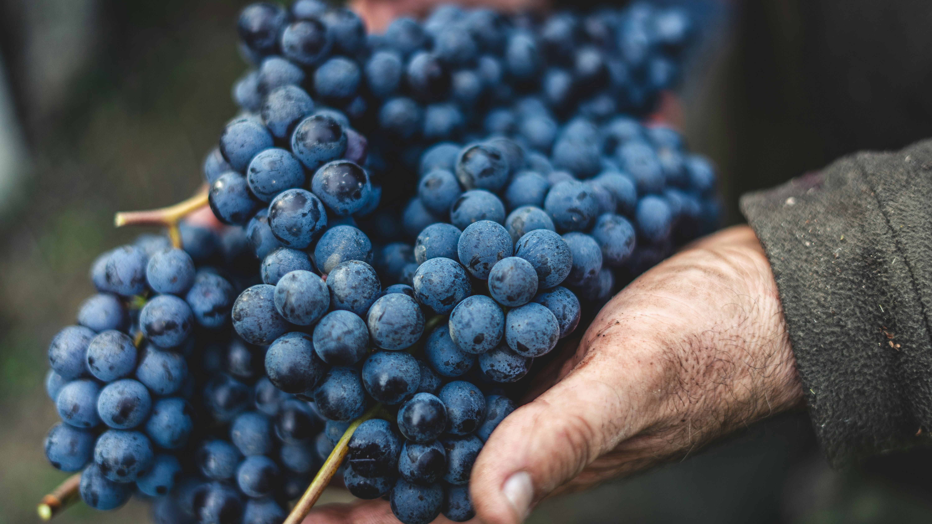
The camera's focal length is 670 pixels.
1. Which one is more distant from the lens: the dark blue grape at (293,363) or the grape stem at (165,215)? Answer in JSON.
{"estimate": "grape stem"}
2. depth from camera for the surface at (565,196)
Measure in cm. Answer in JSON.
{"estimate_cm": 17.3}
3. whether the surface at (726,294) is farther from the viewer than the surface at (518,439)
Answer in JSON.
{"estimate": true}
